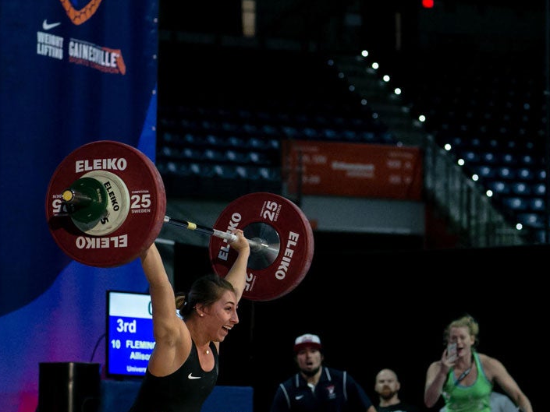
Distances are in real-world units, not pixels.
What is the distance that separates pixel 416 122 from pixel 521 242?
6.55 metres

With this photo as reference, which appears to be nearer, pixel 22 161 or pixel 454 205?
pixel 22 161

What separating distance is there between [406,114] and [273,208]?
67.3 feet

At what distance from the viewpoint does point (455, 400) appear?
11.8m

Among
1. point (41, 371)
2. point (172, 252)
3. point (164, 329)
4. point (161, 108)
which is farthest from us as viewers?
point (161, 108)

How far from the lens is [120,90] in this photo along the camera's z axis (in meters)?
12.4

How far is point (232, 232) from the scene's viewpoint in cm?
799

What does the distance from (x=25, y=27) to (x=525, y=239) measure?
390 inches

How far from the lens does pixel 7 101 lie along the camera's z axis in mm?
11537

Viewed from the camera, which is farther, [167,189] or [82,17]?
[167,189]

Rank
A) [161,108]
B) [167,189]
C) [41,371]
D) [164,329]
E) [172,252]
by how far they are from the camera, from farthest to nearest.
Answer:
[161,108]
[167,189]
[172,252]
[41,371]
[164,329]

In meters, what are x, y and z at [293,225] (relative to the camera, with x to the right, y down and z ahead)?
(0.07, 0.07, 8.32)

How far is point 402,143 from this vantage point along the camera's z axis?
27.0m

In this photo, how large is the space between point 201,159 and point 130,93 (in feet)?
41.4

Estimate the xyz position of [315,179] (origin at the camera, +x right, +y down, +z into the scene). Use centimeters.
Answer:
(40, -26, 2315)

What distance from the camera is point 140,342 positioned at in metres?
11.7

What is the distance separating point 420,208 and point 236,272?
16.2m

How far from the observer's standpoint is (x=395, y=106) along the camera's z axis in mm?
29382

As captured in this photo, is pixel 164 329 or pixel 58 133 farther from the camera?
pixel 58 133

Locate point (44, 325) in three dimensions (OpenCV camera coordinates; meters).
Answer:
(-1.15, 0.60, 11.51)

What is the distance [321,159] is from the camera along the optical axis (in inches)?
913

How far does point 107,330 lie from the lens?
11.4 meters

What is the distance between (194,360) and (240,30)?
24.7 metres
